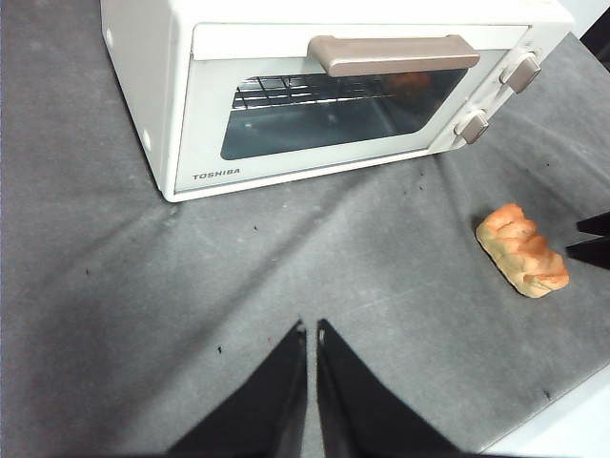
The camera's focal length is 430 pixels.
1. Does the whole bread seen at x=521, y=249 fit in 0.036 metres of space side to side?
no
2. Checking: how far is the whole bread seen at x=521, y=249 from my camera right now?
18.2 inches.
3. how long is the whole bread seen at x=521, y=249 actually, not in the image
It measures roughly 4.1 inches.
